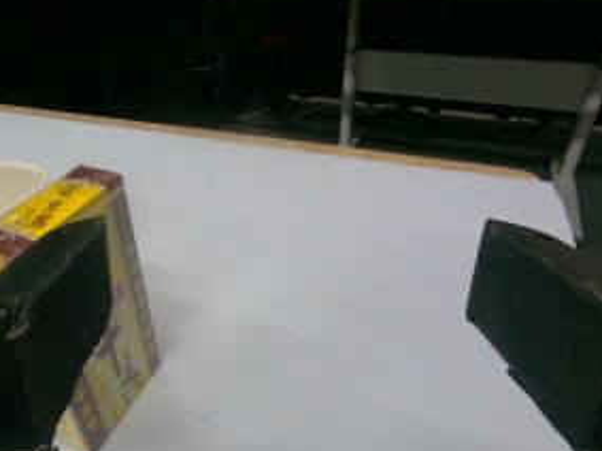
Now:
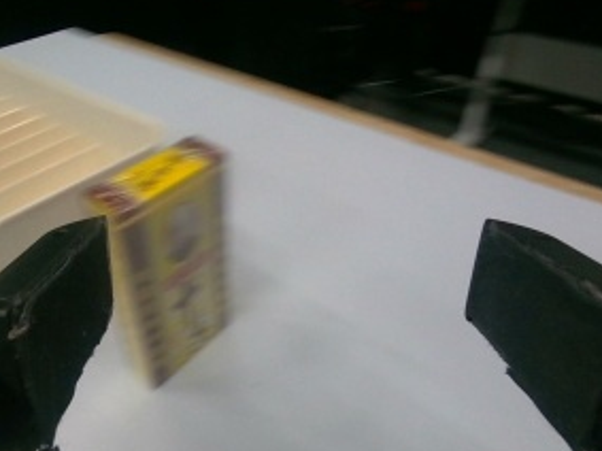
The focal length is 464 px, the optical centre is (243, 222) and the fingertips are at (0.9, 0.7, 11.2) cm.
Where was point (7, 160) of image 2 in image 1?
out of view
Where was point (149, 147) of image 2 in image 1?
[31, 194]
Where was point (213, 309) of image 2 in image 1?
[142, 348]
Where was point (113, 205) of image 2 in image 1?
[7, 248]
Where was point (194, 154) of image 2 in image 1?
[85, 182]
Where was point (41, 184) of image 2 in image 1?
out of view
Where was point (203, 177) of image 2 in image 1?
[100, 204]
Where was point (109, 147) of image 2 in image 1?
out of view
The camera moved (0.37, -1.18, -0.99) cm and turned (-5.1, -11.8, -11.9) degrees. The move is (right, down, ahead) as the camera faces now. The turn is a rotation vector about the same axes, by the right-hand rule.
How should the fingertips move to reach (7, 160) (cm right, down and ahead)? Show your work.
Same point in image 1: out of view, so can't triangulate
Estimated depth ≈ 30.8 cm
Right of the camera ≈ -15.8 cm
Down from the camera ≈ -4.2 cm
Offset = (right, down, depth) - fingertips = (-15.8, -4.2, 30.8) - (0.9, 0.7, 11.2) = (-16.7, -4.9, 19.6) cm
Between the fingers? no
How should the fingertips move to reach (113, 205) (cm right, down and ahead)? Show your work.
Same point in image 1: (7, 248)
Lens distortion: small
Without the rotation = (7, 248) rotated by (5.1, 11.8, 11.9) degrees = (120, 170)
Parallax in y = 170 - 205 = -35 px
Pixels from centre = 170 - 222 = -52 px
Depth = (focal length * move down - pixels from centre * move ahead) / parallax = (464 * (-1.18) - (-52) * (-0.99)) / (-35) = (-547.52 - 51.48) / (-35) = -599 / (-35) = 17.1 cm
Right of the camera = (x - centre x) * depth / focal length = (113 - 243) * 17.1 / 464 = -4.8 cm
Down from the camera = (y - centre y) * depth / focal length = (205 - 222) * 17.1 / 464 = -0.6 cm
Offset = (right, down, depth) - fingertips = (-4.8, -0.6, 17.1) - (0.9, 0.7, 11.2) = (-5.7, -1.3, 5.9) cm
Between the fingers? no
